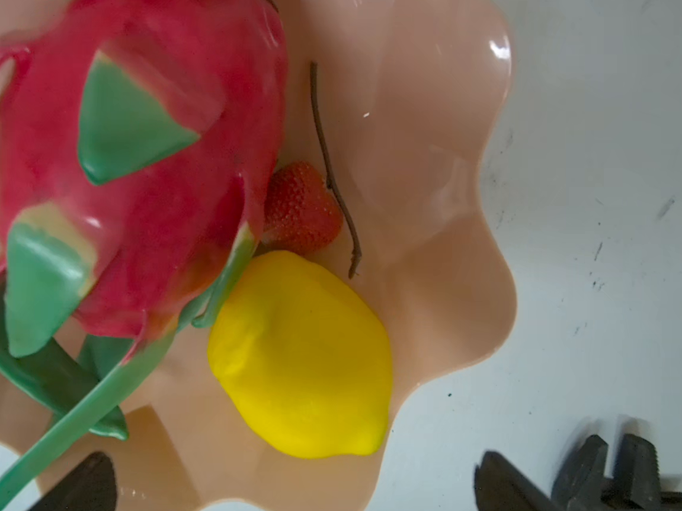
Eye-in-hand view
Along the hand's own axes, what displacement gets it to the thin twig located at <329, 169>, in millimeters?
right 17 millimeters, then up 39 millimeters, then forward 115 millimeters

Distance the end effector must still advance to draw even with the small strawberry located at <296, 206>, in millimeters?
roughly 96 millimeters

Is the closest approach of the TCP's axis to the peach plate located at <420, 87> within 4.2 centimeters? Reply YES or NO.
NO

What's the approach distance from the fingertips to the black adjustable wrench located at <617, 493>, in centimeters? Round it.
roughly 9 centimeters

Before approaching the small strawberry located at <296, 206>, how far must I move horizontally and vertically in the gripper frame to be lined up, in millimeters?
right 3 millimeters, then up 29 millimeters

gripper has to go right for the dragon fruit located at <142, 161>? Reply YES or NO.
NO

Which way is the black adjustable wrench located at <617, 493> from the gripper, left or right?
right

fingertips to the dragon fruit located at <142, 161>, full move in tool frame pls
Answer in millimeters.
left 39 millimeters, then up 61 millimeters, then forward 40 millimeters

